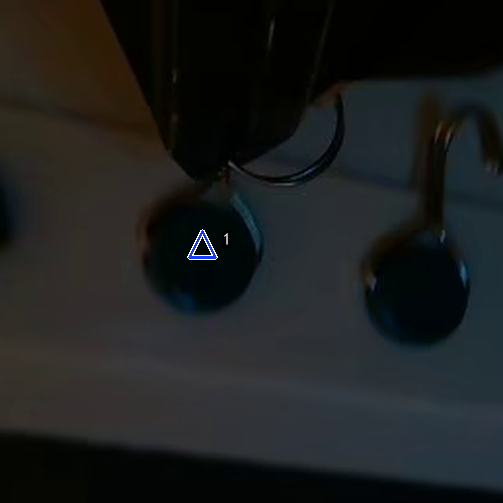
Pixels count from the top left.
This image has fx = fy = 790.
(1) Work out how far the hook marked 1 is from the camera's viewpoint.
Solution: 5.7 inches.
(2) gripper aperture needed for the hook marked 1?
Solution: 0.9 inches.
